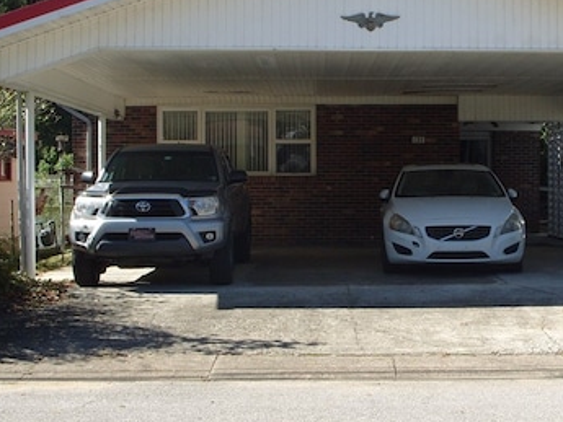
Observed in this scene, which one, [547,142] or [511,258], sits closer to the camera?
[511,258]

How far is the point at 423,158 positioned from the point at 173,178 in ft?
23.5

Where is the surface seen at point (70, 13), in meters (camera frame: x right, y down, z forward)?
(-2.35, -2.21, 11.32)

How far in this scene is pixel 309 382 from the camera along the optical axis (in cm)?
825

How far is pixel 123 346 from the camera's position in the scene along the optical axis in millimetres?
9540

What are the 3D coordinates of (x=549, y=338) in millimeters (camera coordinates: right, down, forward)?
(2648, 1265, 9665)

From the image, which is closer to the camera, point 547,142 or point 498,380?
point 498,380

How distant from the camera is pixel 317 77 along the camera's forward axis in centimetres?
1541

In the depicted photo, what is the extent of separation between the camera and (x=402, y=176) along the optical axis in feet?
47.7

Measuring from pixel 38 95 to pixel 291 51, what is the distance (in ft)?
12.7

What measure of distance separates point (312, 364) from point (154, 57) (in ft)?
18.3

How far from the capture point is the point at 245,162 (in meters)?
19.1

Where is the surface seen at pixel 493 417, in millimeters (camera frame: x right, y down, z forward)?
(1482, 1451, 6866)

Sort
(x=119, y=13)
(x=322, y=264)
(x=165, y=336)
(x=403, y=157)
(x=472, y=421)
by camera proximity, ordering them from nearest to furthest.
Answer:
1. (x=472, y=421)
2. (x=165, y=336)
3. (x=119, y=13)
4. (x=322, y=264)
5. (x=403, y=157)

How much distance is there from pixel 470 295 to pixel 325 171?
7.67m

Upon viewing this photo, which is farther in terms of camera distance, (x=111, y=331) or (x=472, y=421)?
(x=111, y=331)

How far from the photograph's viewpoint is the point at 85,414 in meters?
7.19

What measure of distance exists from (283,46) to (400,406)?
214 inches

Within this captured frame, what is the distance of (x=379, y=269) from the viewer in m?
14.3

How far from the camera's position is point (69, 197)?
2047 cm

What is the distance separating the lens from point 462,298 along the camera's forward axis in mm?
11405

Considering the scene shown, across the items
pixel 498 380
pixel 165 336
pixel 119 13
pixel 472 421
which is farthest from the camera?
pixel 119 13

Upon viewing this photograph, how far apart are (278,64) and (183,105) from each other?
5.42 m
